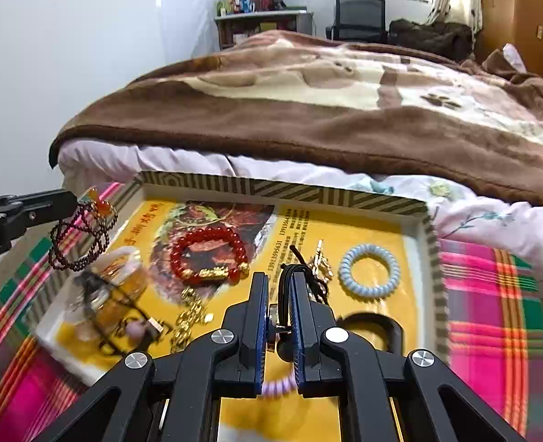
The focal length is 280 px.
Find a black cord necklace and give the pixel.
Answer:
(288, 275)

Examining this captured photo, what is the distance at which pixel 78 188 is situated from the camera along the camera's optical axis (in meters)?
0.580

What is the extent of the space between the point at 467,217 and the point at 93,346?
0.474m

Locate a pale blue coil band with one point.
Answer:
(369, 270)

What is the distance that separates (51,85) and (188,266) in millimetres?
1359

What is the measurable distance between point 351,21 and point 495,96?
5.150 feet

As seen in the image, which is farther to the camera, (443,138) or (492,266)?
(443,138)

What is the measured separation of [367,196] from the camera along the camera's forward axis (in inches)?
10.16

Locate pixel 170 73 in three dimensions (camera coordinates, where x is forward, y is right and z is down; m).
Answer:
(0.754, -0.321, -0.463)

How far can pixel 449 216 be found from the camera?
0.337m

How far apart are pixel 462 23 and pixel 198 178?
2482mm

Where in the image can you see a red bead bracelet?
(207, 254)

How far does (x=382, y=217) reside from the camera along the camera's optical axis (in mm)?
264

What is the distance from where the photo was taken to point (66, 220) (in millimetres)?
164

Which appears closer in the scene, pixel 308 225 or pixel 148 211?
pixel 308 225

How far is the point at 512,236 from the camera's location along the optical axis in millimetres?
306

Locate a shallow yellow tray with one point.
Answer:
[277,186]

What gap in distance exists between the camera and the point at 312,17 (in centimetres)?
195.2

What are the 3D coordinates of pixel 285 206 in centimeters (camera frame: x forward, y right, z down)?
(29.1, 1.4, -1.5)

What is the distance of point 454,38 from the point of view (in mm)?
1433

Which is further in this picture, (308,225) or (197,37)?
(197,37)
